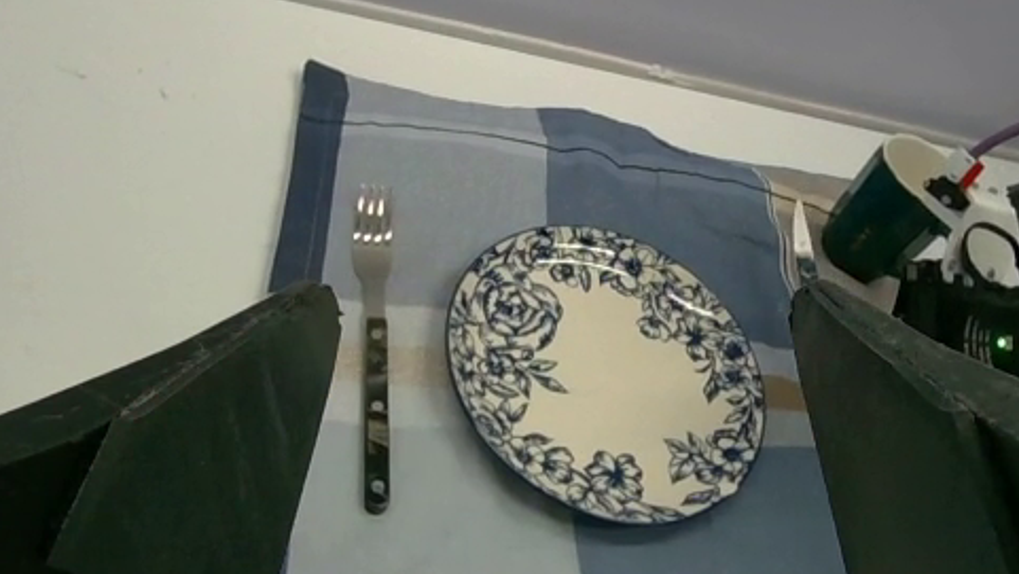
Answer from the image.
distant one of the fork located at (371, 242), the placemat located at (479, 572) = the fork
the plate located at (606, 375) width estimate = 214 mm
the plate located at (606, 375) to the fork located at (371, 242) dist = 174 mm
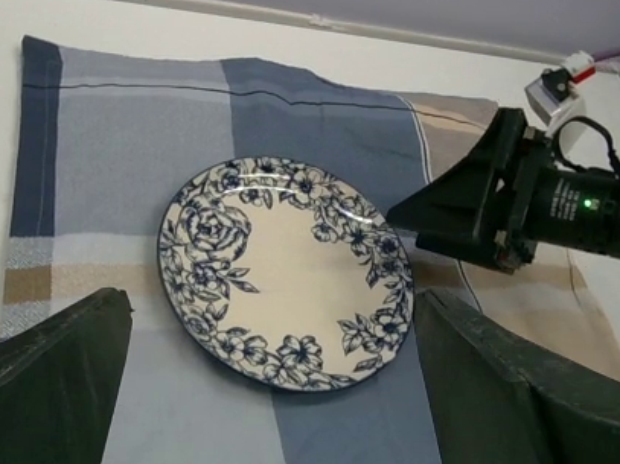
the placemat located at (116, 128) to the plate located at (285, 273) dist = 193 mm
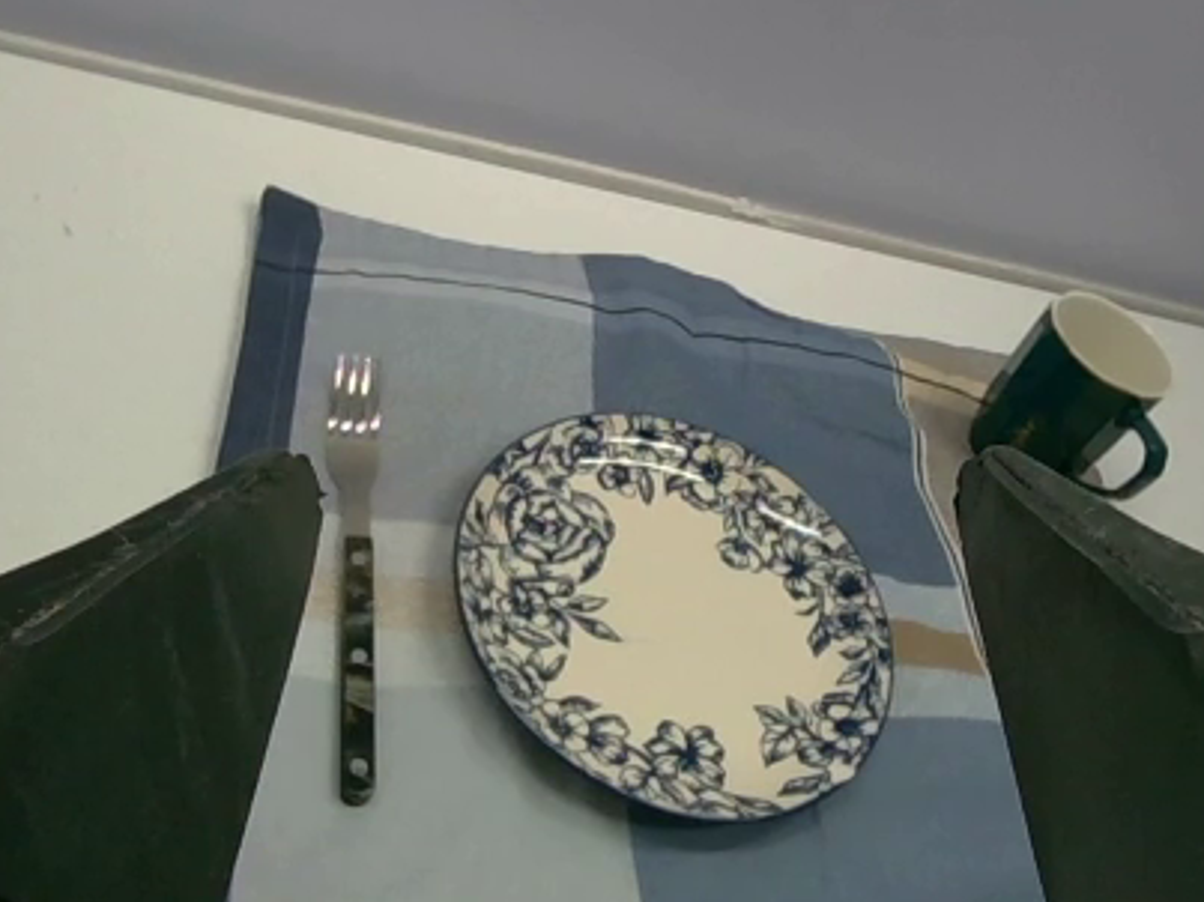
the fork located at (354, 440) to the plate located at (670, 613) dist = 168 mm
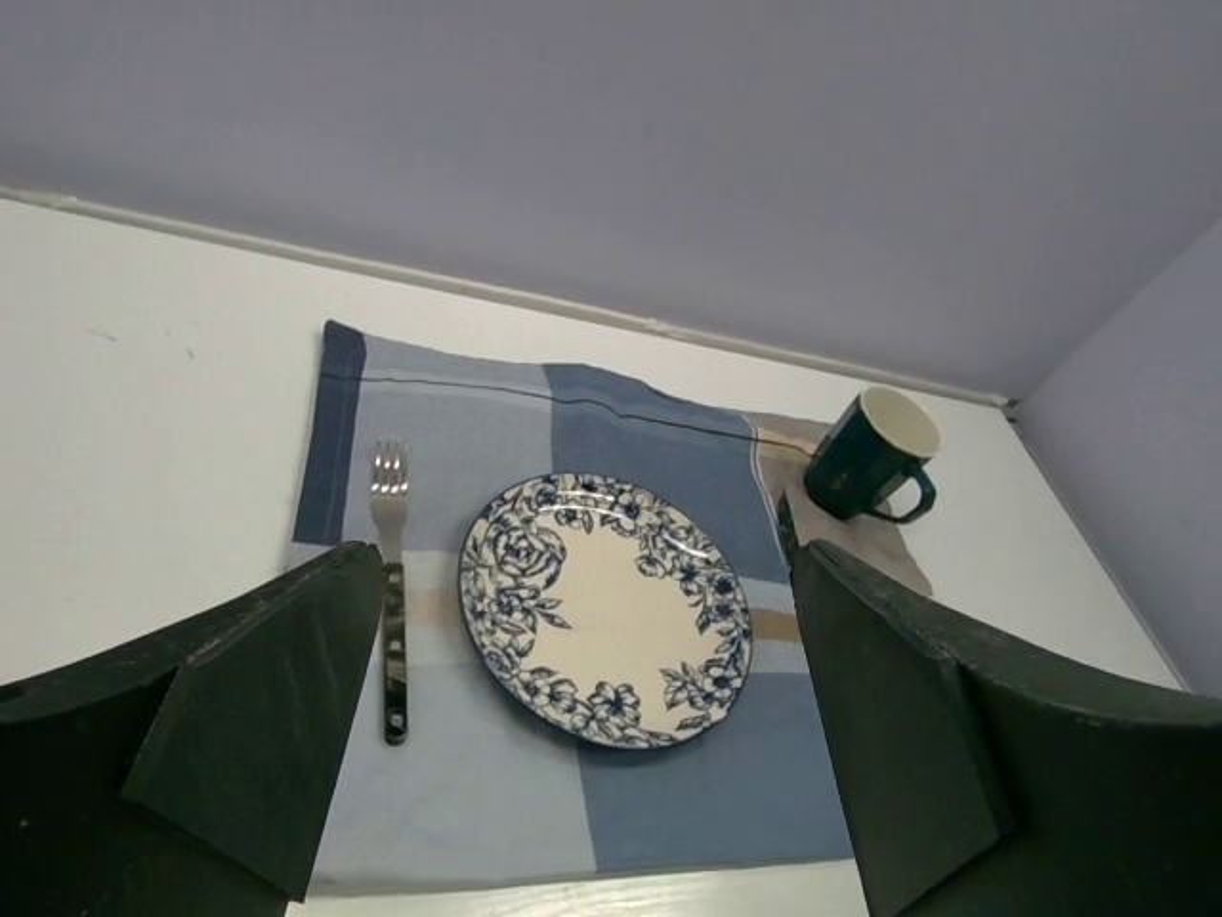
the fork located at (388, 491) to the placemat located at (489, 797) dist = 216 mm
